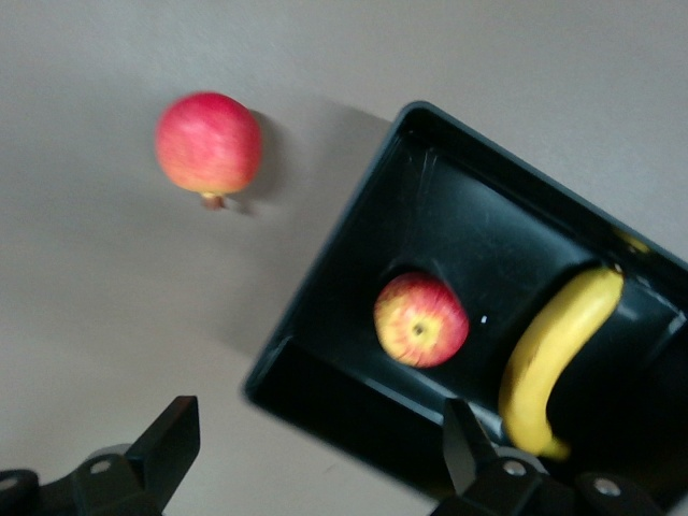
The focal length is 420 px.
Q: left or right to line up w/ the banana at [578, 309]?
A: right
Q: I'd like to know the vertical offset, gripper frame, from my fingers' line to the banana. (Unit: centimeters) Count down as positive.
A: -1.0
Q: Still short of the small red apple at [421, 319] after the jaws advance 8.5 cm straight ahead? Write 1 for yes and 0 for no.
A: 1
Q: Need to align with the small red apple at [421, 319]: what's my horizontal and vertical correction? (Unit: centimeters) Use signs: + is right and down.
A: (6.6, -0.6)
